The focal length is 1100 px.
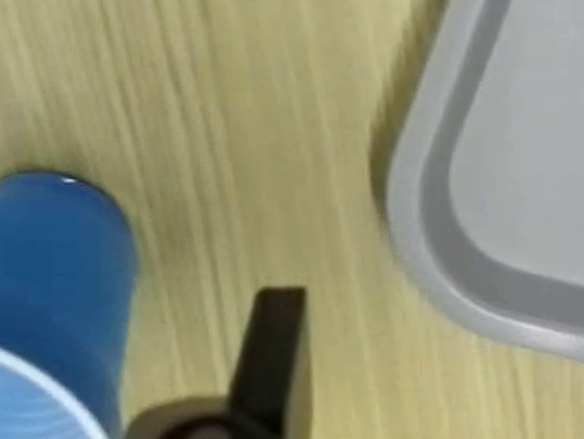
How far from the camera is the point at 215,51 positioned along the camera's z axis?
332mm

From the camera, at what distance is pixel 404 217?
0.339 meters

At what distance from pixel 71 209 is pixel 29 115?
1.38 inches

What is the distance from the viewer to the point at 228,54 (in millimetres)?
333

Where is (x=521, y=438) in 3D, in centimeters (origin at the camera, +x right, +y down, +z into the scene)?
(8.5, 8.0, 39.8)

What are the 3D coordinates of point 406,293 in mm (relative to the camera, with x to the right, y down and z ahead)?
(39, 25, 370)

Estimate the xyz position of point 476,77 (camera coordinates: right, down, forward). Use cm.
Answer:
(5.6, -4.3, 32.7)

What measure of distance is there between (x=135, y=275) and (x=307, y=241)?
5.6cm

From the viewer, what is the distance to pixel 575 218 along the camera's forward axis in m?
0.352

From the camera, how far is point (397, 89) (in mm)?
336

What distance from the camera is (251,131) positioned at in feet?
1.129

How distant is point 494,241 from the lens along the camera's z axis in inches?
14.04

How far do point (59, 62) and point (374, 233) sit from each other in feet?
0.368

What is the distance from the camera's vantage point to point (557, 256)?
35.8 cm

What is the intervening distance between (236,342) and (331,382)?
0.121 ft

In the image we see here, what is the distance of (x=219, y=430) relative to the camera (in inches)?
4.55
